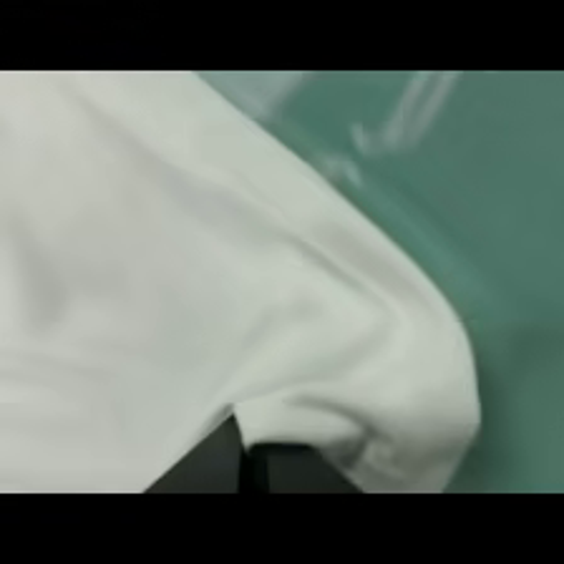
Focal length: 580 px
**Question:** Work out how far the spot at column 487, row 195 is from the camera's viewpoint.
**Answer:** Roughly 129 mm from the viewpoint.

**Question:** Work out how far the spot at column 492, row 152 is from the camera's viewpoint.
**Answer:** Roughly 124 mm from the viewpoint.

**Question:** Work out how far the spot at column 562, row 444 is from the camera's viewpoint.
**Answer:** Roughly 141 mm from the viewpoint.

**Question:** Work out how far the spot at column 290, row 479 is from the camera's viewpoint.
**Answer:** Roughly 138 mm from the viewpoint.

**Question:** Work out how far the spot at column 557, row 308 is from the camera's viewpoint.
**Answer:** Roughly 130 mm from the viewpoint.

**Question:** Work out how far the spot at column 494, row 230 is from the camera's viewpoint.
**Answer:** Roughly 131 mm from the viewpoint.

